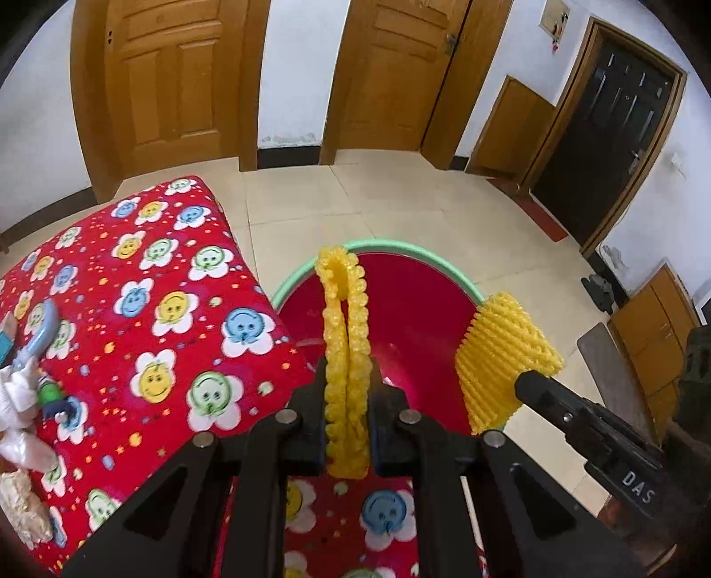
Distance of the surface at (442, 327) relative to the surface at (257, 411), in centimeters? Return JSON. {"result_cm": 25.2}
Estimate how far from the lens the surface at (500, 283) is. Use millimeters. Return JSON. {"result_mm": 1140}
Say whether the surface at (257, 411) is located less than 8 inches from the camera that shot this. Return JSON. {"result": true}
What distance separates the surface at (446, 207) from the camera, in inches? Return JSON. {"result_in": 56.8}
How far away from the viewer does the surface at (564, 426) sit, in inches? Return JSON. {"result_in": 3.8}
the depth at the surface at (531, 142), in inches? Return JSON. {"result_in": 66.3}
